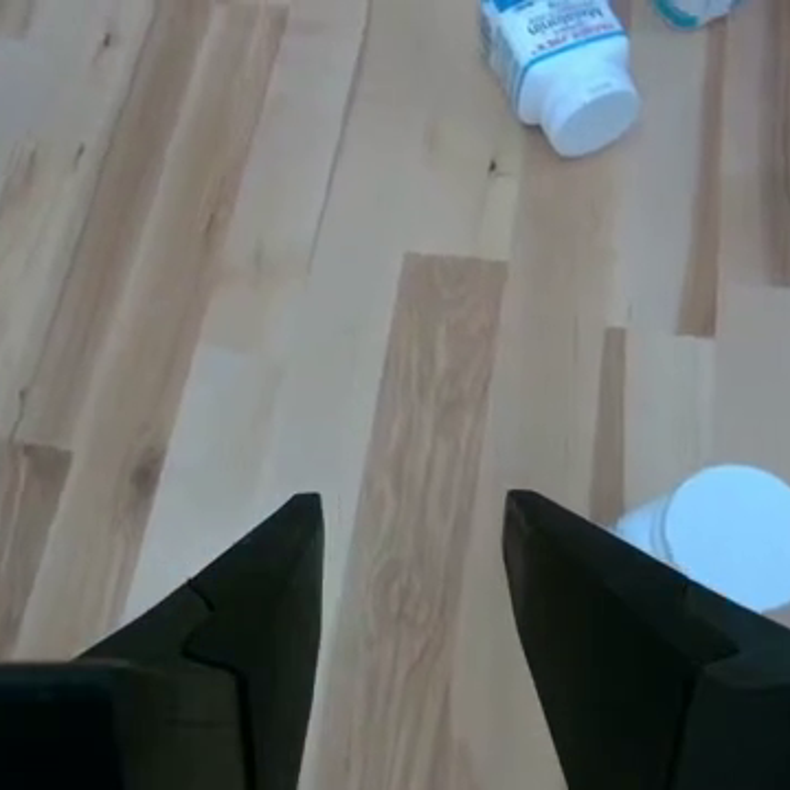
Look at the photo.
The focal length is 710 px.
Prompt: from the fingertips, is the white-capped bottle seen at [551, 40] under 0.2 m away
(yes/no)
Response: no

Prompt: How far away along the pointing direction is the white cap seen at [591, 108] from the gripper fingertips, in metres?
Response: 0.228 m

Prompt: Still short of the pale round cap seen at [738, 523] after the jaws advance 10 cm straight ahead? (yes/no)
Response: no

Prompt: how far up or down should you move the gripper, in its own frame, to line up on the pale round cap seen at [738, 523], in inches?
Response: down 1.6 in

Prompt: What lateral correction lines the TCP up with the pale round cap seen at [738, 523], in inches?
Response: right 3.7 in

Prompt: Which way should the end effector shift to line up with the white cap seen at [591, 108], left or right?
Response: right

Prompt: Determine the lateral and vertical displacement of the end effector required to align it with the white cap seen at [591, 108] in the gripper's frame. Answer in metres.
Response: right 0.092 m and up 0.070 m

